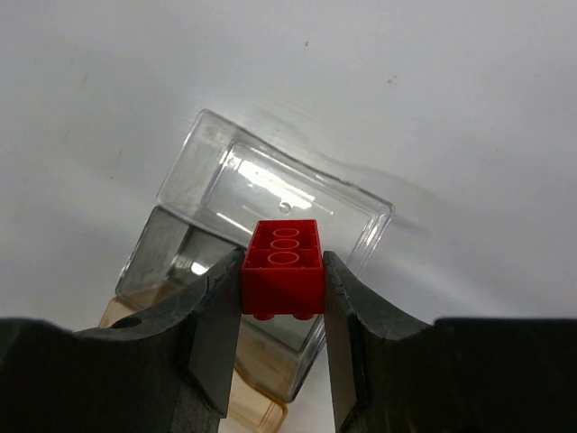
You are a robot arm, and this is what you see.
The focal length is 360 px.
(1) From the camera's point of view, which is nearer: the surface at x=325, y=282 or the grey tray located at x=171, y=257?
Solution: The surface at x=325, y=282 is nearer.
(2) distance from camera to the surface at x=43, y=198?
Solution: The surface at x=43, y=198 sits about 362 mm away.
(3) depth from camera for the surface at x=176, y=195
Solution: That's 336 mm.
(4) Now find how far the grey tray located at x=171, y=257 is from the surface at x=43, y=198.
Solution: My estimate is 159 mm.
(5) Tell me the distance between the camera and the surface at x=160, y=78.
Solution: 340 mm, roughly.
